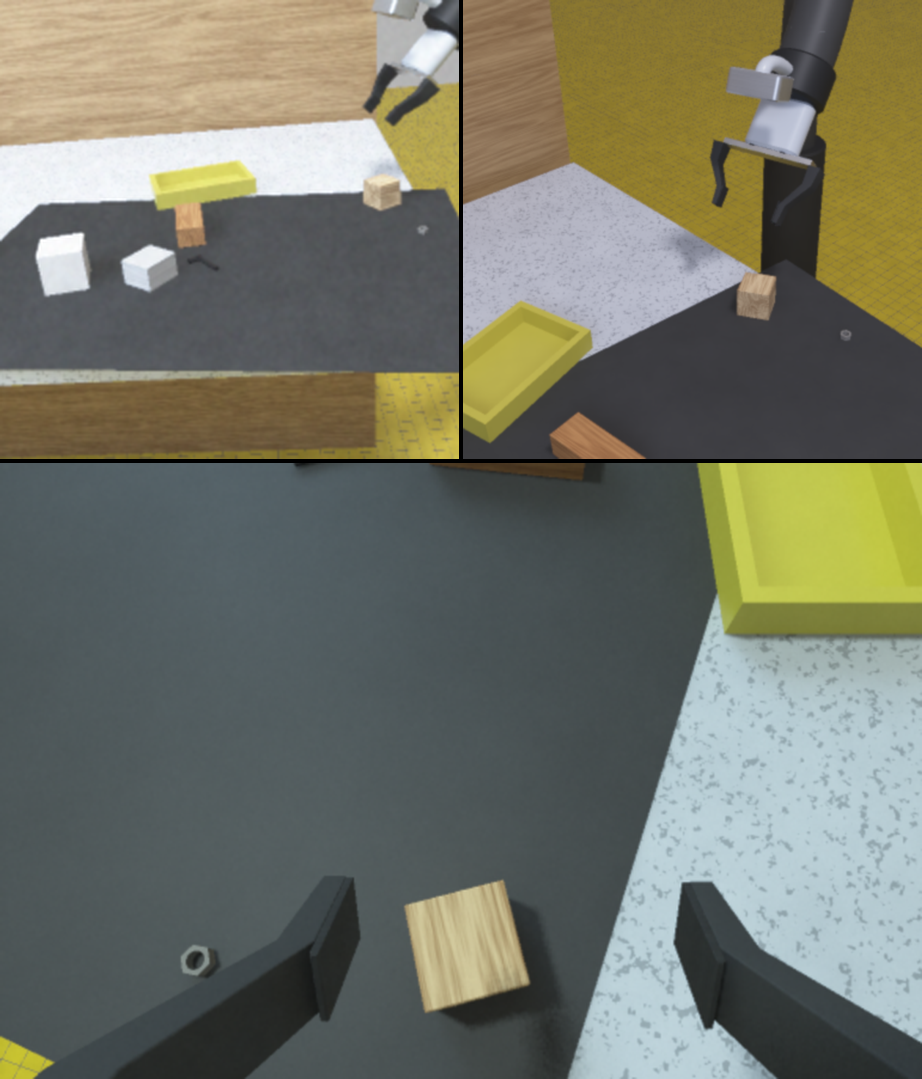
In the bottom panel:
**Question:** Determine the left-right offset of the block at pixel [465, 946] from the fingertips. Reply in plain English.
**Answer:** Relative to the jaws, the side-to-side position of the block at pixel [465, 946] is 0.6 in to the left.

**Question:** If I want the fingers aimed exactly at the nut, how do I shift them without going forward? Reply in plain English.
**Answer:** The alignment correction needed for the nut in the end effector's frame is 4.7 in to the left and 3.1 in down.

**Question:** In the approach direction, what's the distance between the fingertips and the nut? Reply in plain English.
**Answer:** Ignoring sideways offset, the nut is ahead of the fingertips along the tool axis by 2.9 in.

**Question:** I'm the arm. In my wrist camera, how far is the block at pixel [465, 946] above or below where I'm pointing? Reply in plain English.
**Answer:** Looking through the wrist camera, the vertical separation between the gripper's forward line and the block at pixel [465, 946] is 2.2 in down.

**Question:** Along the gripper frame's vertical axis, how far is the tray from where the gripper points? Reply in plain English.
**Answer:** The gripper's vertical error to the tray, expressed in its own frame, is 2.8 in up.

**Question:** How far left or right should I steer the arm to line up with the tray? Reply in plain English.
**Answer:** The left/right displacement of the tray relative to the tool tip is 5.8 in to the right.

